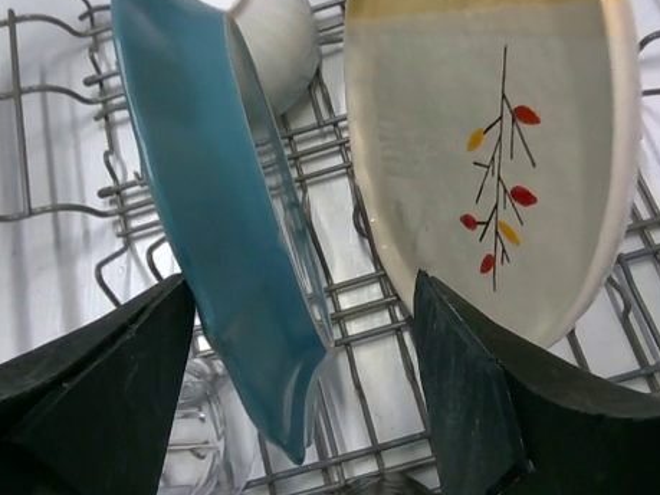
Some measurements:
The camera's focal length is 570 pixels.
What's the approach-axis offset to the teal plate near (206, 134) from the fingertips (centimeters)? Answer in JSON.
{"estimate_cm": 4.0}
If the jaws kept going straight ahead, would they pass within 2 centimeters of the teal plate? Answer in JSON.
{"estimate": false}
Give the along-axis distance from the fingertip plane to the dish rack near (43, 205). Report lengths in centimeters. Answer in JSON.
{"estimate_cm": 16.1}
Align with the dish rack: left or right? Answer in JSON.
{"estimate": "left"}
